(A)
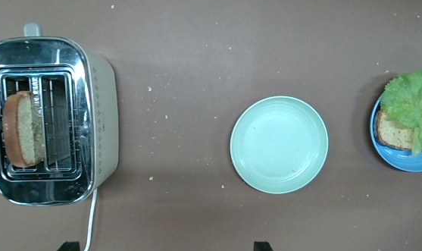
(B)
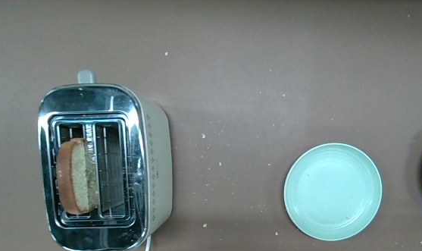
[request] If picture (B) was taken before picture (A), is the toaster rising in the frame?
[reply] yes
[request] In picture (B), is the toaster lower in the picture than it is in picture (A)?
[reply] yes
